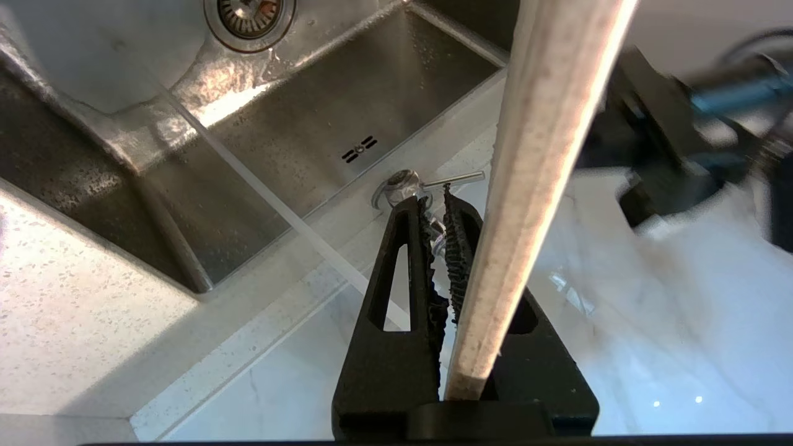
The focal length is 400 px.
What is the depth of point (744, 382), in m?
0.455
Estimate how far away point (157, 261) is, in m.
0.398
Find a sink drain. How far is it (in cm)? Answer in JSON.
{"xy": [249, 22], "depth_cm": 47.9}
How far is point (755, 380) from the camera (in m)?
0.455
